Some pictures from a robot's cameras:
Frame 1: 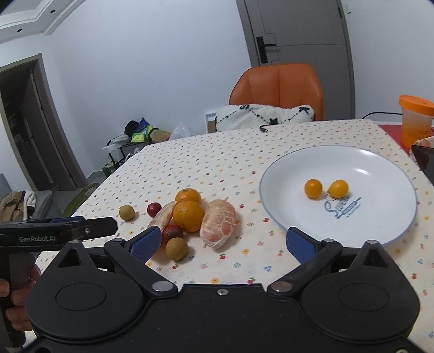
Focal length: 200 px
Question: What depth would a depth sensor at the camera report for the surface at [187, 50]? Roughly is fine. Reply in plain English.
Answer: About 1.5 m from the camera.

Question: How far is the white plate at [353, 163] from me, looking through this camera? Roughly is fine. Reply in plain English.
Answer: I'd say 0.3 m.

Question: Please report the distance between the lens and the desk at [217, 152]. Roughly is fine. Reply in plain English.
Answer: It's about 0.5 m away.

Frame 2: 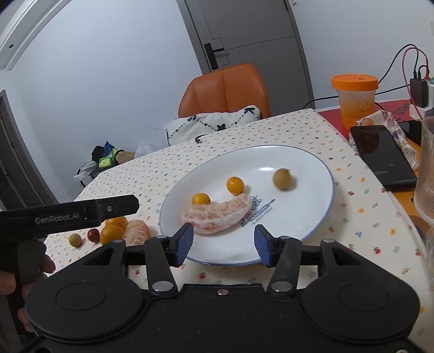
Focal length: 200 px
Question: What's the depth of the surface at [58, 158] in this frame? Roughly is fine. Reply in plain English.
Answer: About 1.9 m from the camera.

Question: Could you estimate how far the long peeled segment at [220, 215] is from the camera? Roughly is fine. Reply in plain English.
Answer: The camera is 0.2 m from the long peeled segment at [220, 215].

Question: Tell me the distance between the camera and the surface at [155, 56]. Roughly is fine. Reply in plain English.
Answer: The camera is 1.4 m from the surface at [155, 56].

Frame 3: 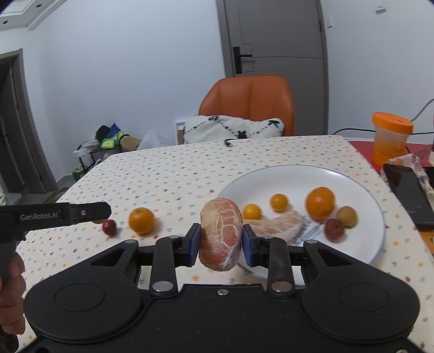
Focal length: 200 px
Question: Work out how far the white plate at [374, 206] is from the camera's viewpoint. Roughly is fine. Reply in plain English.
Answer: Close to 0.2 m.

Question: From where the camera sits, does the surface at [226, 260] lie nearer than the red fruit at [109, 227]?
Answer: Yes

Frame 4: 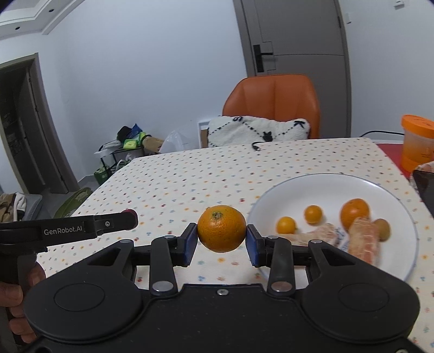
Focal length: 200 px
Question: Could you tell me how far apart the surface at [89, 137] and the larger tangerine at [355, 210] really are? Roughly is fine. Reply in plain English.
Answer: Approximately 2.7 m.

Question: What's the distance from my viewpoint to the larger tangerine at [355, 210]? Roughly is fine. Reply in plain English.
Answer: The camera is 0.2 m from the larger tangerine at [355, 210].

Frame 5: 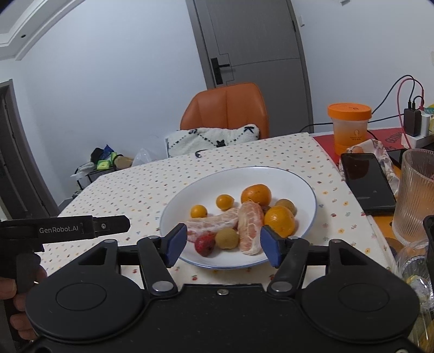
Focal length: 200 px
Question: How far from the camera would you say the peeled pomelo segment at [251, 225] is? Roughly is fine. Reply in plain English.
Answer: Its depth is about 0.2 m.

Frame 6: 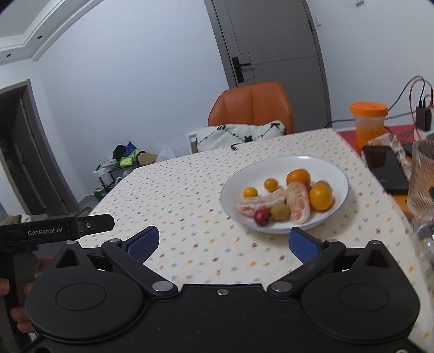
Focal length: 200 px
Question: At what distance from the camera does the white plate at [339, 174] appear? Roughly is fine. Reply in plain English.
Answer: It's about 0.3 m away.

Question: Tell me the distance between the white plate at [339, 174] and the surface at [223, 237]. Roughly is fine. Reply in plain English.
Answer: About 0.2 m apart.

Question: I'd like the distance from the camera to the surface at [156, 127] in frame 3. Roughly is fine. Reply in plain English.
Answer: 1.8 m or so.

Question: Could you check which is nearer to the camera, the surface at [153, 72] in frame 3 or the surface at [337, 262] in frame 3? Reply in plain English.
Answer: The surface at [337, 262] in frame 3 is closest.

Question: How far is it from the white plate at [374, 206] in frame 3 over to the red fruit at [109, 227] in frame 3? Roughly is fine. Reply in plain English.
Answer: Just about 0.4 m.

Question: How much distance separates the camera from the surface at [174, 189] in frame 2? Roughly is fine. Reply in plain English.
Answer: 0.3 m, roughly.

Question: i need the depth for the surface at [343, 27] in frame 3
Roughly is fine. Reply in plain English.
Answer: Roughly 0.9 m from the viewpoint.

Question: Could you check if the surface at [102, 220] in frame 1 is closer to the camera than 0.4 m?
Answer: Yes

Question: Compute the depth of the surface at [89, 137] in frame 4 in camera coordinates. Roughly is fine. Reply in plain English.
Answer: About 2.1 m from the camera.

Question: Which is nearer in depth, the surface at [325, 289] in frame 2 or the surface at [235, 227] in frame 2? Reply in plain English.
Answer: The surface at [325, 289] in frame 2 is closer to the camera.

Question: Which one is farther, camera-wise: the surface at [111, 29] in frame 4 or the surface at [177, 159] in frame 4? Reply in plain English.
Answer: The surface at [111, 29] in frame 4, by depth.

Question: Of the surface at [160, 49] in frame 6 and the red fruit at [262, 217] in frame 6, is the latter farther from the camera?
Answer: No

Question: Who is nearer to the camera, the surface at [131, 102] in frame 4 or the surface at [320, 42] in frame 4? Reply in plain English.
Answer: The nearer one is the surface at [320, 42] in frame 4.

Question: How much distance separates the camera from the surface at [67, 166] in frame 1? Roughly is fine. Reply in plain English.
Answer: Somewhere near 2.3 m.

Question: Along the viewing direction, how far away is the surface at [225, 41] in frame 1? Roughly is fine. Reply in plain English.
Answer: I'd estimate 1.4 m.

